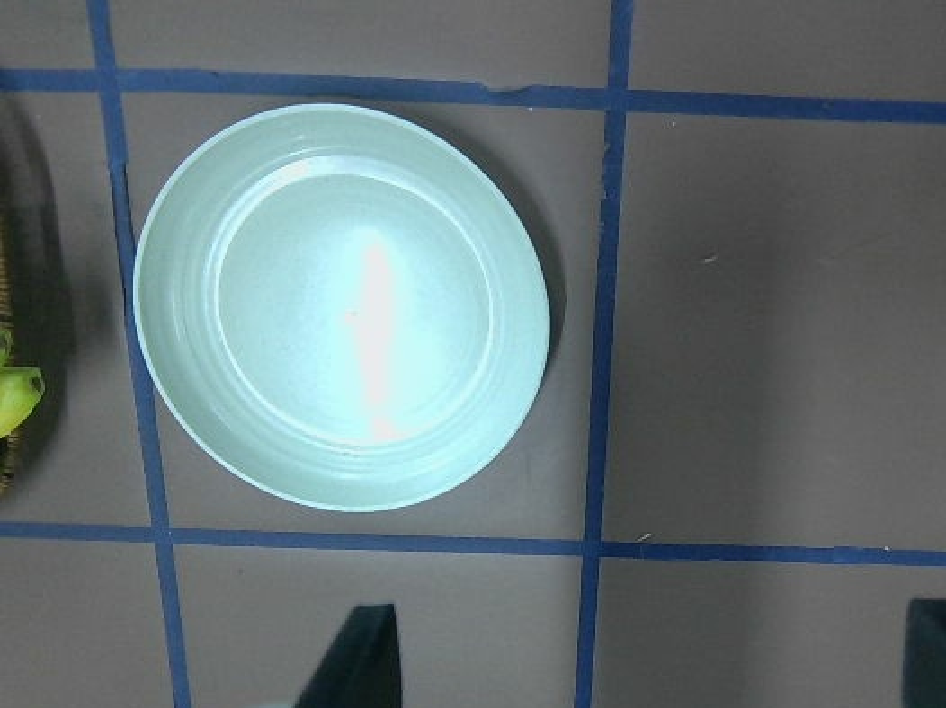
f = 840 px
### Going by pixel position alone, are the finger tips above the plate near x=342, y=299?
No.

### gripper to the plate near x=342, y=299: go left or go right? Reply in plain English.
Compared with the jaws, the plate is off to the left.

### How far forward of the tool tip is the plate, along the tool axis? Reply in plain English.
To be level with the plate, the gripper must still advance 274 millimeters.

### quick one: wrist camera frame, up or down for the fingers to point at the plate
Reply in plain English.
Pointing the TCP at the plate means moving it in the image up.

